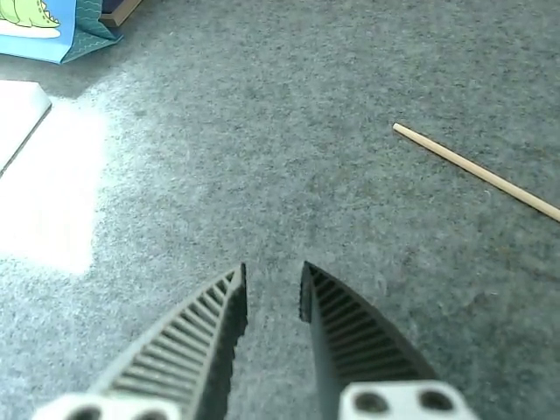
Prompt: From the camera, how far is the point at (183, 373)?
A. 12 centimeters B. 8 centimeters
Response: B

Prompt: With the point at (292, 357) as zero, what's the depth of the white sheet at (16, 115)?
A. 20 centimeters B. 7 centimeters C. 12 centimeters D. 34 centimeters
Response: C

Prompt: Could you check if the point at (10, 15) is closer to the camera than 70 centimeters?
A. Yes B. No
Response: A

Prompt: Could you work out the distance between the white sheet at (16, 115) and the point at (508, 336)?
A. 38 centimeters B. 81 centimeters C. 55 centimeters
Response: A

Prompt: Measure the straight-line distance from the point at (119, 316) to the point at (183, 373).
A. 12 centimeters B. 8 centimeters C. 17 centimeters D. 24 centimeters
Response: C

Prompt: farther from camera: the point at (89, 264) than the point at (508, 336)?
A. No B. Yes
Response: B

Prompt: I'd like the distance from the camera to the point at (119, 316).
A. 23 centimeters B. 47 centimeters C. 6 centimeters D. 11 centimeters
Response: A

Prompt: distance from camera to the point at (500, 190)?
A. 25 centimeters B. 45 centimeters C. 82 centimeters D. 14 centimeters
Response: A

